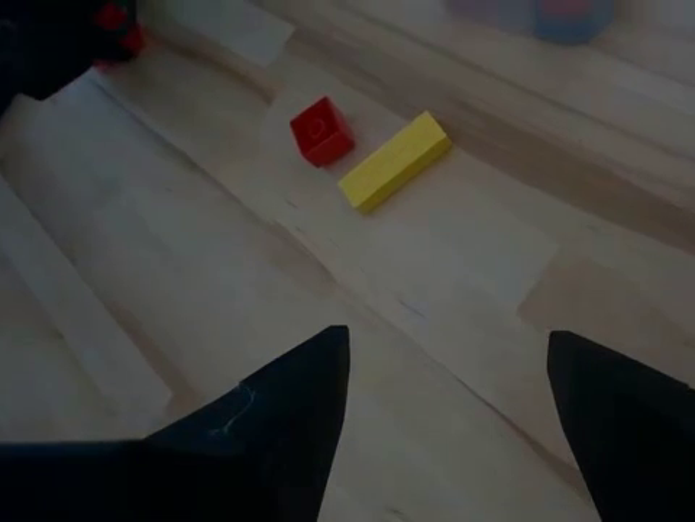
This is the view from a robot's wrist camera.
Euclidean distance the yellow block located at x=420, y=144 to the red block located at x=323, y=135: 68 mm
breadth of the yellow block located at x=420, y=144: 26 mm
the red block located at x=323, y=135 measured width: 35 mm
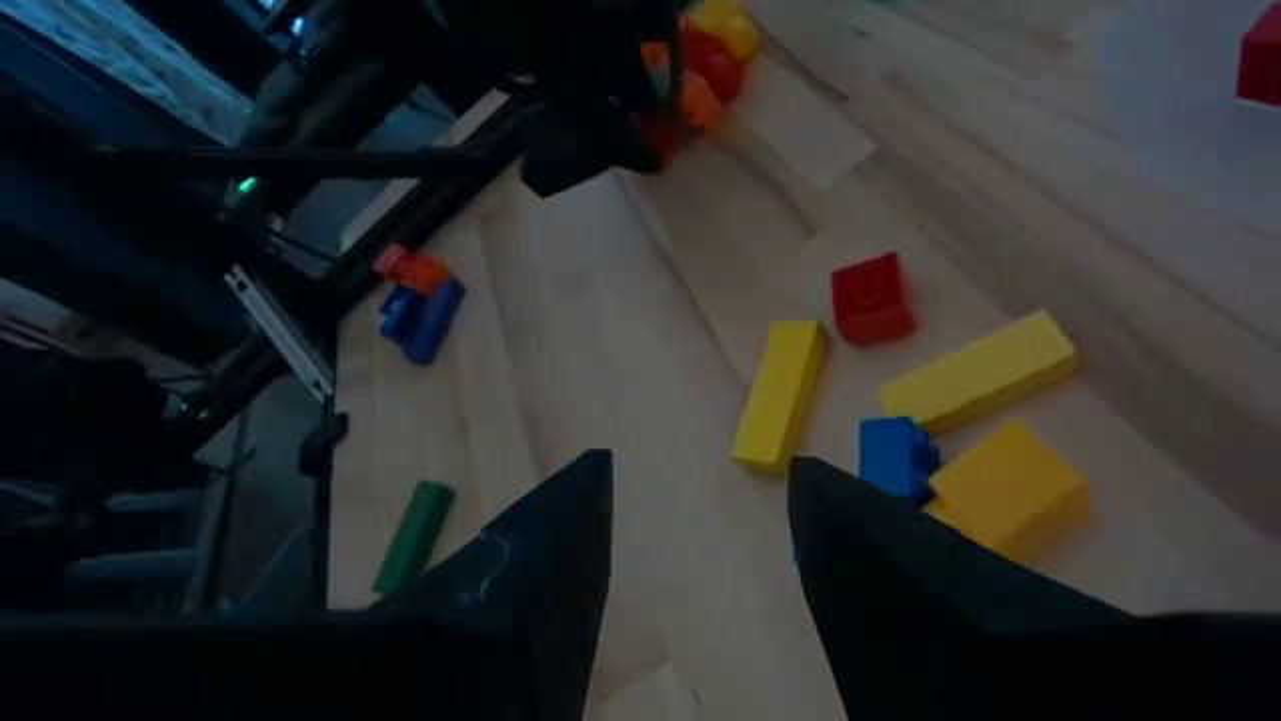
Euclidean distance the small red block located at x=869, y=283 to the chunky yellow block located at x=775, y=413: 73 mm
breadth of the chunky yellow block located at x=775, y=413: 28 mm
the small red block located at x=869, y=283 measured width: 32 mm
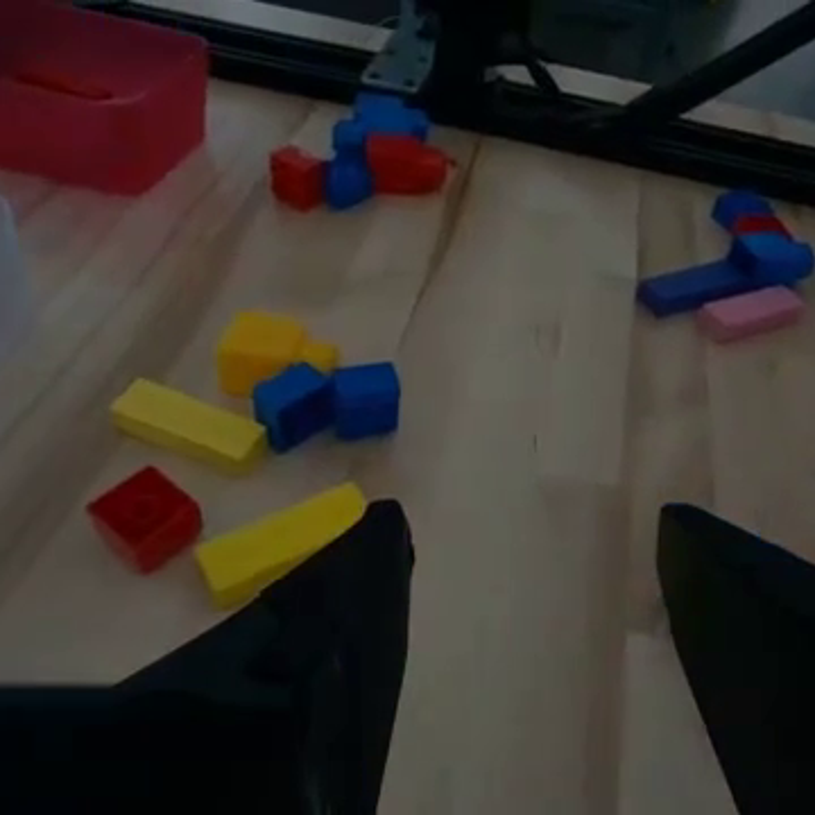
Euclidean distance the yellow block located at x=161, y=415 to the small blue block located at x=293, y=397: 65 mm
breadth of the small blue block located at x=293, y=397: 35 mm
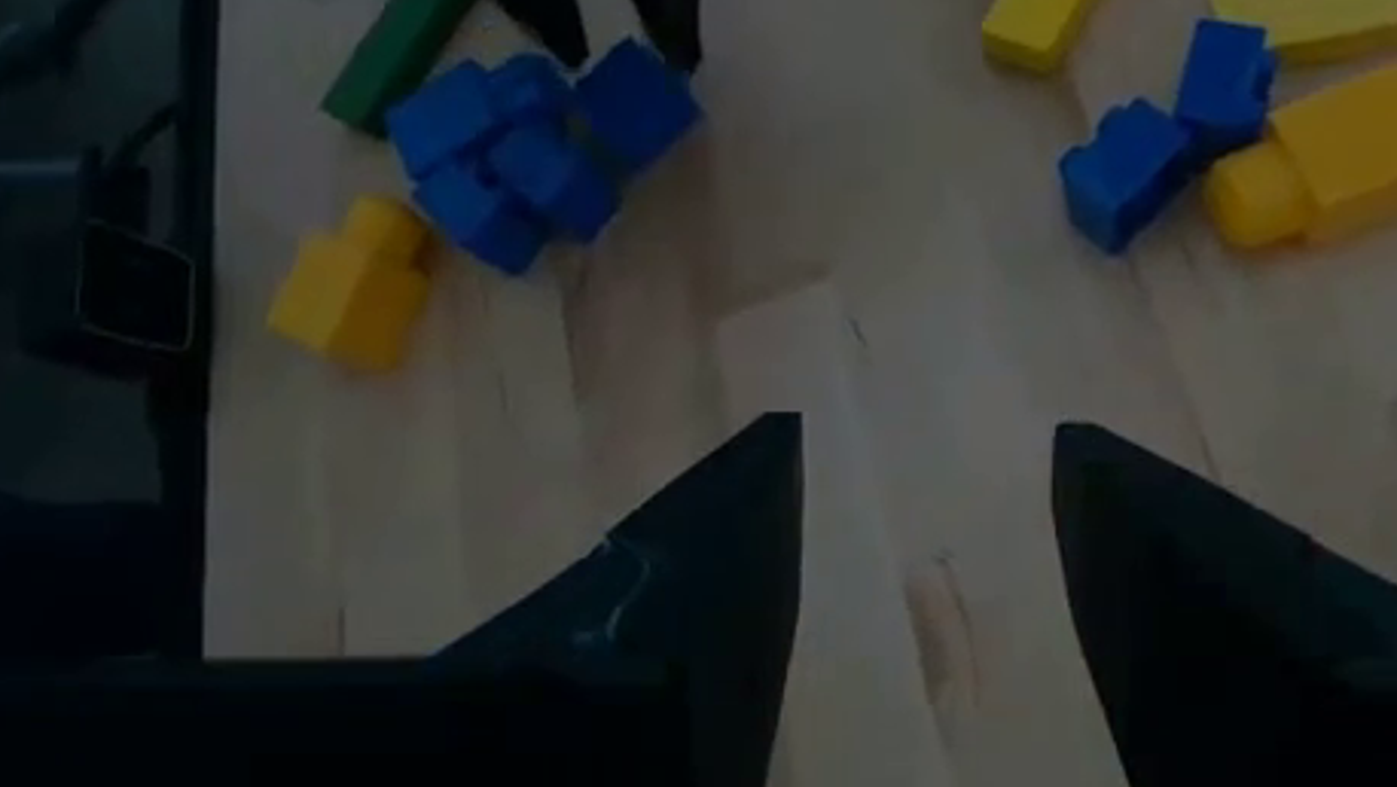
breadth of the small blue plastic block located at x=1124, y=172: 39 mm
